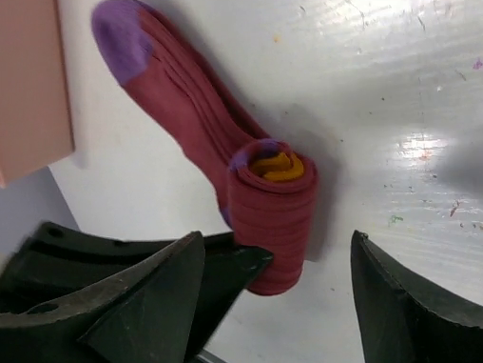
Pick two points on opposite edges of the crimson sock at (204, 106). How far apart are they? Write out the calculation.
Real size: about 18.5 cm
Edge pixels: (138, 1), (303, 260)
Size in the image = sqrt((303 - 138)^2 + (260 - 1)^2) = 307 px
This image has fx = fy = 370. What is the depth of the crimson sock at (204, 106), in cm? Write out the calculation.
Distance = focal length * real size / size in the image = 370 * 18.5 / 307 = 22.3 cm
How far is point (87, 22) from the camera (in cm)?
30.6
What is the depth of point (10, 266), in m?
0.17
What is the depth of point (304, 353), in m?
0.30
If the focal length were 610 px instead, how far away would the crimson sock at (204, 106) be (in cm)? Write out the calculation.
Distance = focal length * real size / size in the image = 610 * 18.5 / 307 = 36.8 cm
